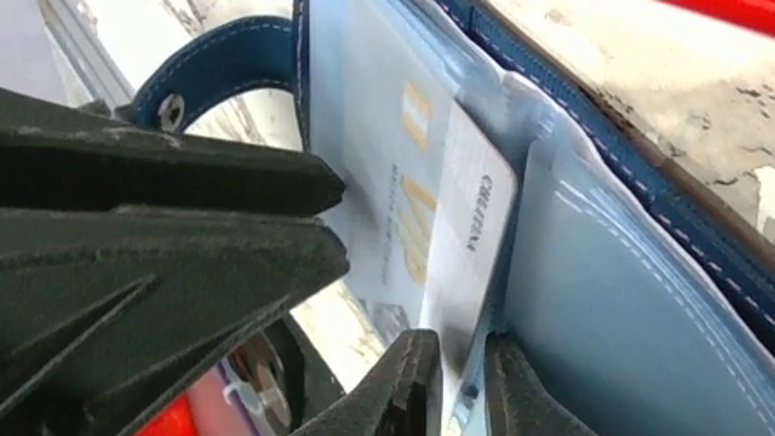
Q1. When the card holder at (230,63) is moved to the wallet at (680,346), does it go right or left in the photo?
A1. right

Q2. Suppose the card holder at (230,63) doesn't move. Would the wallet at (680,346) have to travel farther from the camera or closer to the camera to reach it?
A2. farther

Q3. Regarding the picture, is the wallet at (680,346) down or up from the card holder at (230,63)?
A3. down

